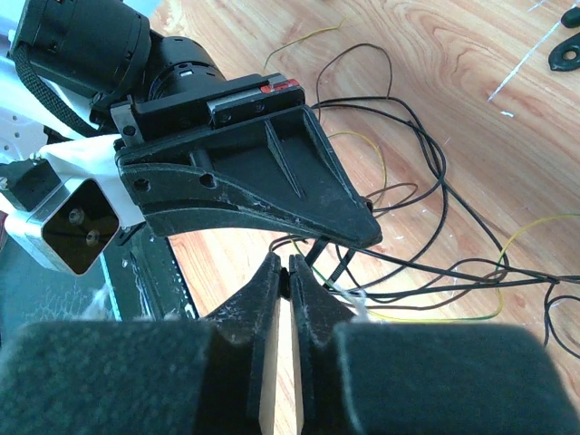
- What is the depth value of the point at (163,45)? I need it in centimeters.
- 23.0 centimetres.
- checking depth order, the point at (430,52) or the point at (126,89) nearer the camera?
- The point at (126,89).
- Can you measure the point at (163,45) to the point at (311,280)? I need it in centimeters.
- 19.9 centimetres.
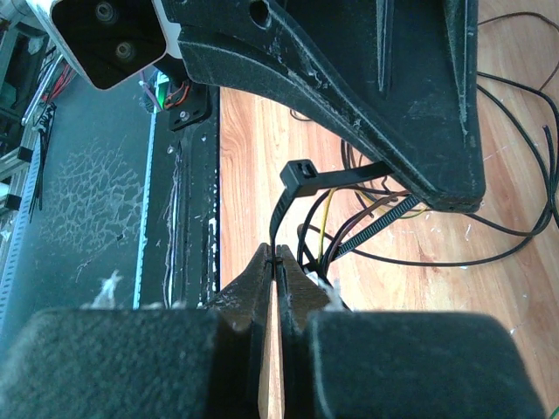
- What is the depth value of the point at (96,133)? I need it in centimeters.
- 60.0 centimetres.
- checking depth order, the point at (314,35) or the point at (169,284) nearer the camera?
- The point at (314,35).
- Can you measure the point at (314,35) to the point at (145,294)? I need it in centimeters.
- 39.0 centimetres.
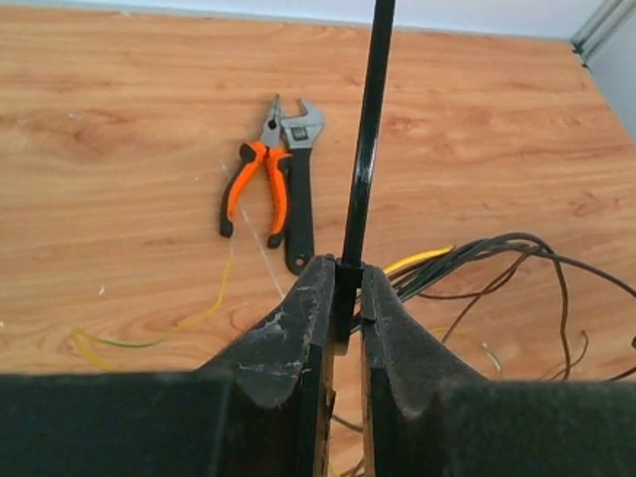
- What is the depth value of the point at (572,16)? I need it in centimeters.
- 80.9 centimetres.
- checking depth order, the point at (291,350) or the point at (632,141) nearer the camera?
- The point at (291,350).
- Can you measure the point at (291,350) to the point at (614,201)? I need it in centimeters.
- 68.0 centimetres.
